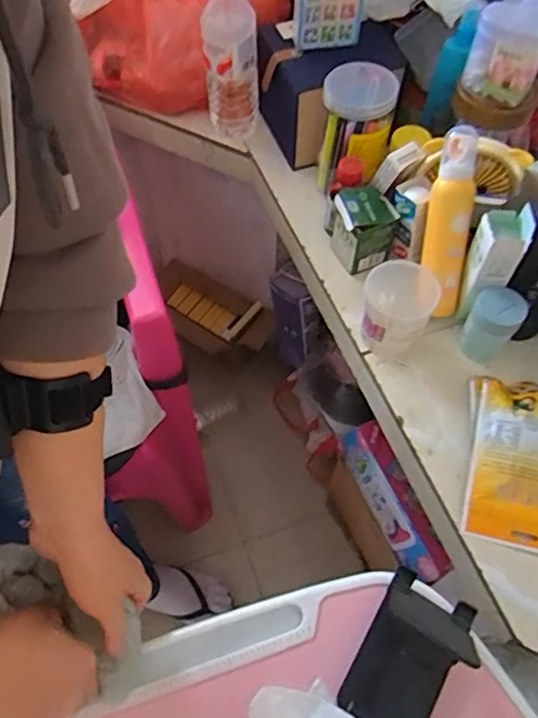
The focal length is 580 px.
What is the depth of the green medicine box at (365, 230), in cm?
70.3
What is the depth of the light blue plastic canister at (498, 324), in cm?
62.6
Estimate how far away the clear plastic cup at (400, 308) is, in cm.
65.1
